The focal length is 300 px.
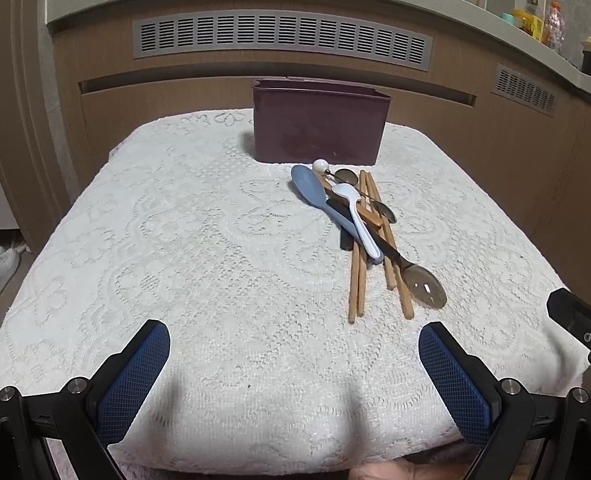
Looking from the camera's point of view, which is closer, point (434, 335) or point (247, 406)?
point (434, 335)

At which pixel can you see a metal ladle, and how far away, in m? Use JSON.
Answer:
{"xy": [426, 288], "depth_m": 0.232}

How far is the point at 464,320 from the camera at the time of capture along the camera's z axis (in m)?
0.214

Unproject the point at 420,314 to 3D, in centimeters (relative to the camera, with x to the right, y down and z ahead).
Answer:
(10.1, 6.1, 21.9)

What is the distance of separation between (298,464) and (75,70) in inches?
28.20

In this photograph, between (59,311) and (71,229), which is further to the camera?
(71,229)

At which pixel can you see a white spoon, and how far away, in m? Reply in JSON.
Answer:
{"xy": [358, 218], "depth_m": 0.288}

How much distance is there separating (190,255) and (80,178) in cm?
55.8

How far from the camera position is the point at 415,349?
19.3 cm

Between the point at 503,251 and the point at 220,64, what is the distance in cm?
55.0

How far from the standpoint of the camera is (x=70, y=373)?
14.6 cm

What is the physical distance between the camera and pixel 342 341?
0.197m

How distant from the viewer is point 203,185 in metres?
0.339

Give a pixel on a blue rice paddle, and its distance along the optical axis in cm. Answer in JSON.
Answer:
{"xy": [309, 194], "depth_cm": 32.2}

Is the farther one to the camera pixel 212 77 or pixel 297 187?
pixel 212 77

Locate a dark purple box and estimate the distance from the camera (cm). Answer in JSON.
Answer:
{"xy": [318, 126], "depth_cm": 36.6}

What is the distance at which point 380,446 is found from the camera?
143 millimetres

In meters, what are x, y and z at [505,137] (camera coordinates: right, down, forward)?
(0.562, -0.271, 0.603)

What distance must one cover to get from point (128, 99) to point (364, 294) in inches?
22.39

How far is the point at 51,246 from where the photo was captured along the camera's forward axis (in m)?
0.235

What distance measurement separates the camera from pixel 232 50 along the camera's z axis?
452mm

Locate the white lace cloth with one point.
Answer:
(195,247)
